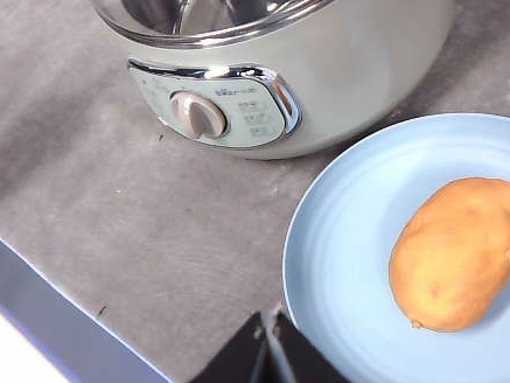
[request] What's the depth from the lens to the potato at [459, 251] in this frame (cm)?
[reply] 27.2 centimeters
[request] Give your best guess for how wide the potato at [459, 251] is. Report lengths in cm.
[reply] 6.0 centimeters
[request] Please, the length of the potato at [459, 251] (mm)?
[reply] 94 millimeters
